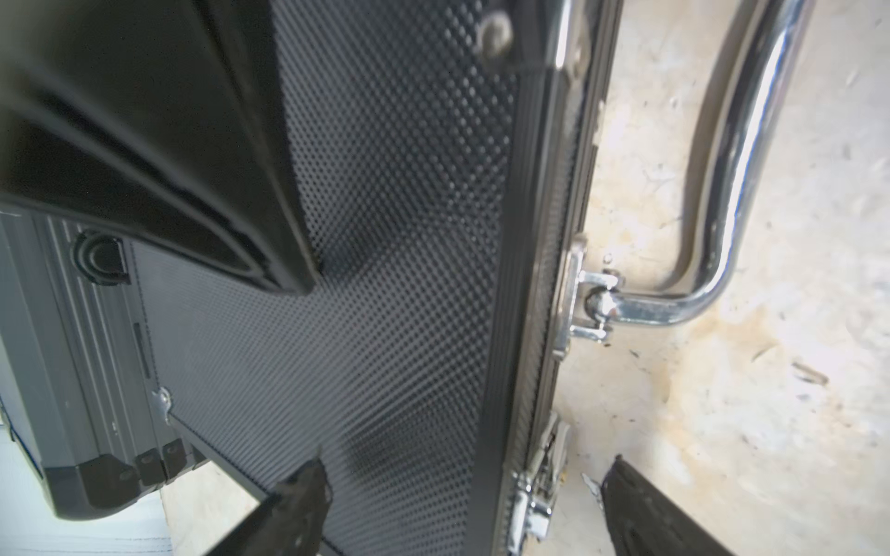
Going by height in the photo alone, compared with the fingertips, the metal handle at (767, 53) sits higher.
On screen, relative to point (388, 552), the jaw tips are higher.
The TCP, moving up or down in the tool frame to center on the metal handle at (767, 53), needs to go 10.2cm up.
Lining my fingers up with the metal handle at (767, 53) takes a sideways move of 7.7cm right.
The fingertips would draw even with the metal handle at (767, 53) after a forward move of 3.0cm.
